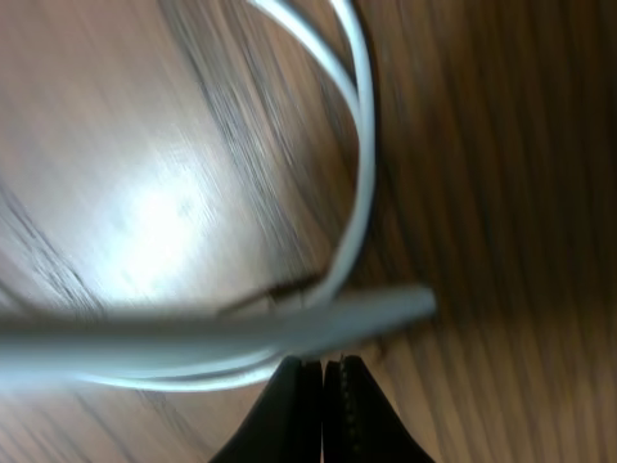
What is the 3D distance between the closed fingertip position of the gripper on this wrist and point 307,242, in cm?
3.1

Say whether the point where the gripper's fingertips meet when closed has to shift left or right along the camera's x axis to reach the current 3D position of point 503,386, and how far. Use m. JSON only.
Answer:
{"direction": "right", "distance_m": 0.050}

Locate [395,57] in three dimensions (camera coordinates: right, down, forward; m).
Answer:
(0.017, -0.034, 0.082)

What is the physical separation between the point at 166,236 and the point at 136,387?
4.7 cm

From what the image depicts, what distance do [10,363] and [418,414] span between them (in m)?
0.11

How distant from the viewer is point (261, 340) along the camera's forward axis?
0.11 m

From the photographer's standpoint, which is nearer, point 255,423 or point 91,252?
point 255,423

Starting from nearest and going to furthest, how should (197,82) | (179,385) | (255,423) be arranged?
(255,423)
(197,82)
(179,385)

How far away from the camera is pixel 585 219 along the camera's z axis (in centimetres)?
9.3

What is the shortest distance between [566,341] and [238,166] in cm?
9.3

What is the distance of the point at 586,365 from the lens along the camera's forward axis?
0.353 ft

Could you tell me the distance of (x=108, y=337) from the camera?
0.354 ft

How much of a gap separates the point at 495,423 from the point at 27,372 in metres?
0.13

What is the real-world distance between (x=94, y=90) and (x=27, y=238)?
40mm

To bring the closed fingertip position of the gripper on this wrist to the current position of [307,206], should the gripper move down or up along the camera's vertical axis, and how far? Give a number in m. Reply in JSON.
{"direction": "up", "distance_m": 0.039}

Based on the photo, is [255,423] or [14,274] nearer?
[255,423]

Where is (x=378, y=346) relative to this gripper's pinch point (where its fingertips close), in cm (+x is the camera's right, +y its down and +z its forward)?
(1.6, -0.4, 1.2)

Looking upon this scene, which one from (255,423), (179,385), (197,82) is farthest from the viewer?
(179,385)

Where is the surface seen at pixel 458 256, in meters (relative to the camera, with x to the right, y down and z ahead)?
(0.035, 0.006, 0.097)

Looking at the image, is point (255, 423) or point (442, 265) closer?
point (255, 423)

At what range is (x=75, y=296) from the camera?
105 millimetres

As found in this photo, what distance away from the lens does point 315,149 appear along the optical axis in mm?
89

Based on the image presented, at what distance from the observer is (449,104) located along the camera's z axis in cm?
8.5

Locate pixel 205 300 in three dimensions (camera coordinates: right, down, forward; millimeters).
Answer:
(-25, 17, 104)

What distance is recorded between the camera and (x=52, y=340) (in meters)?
0.11

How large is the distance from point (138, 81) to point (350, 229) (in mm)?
54

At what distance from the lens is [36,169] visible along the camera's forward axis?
9.3 cm
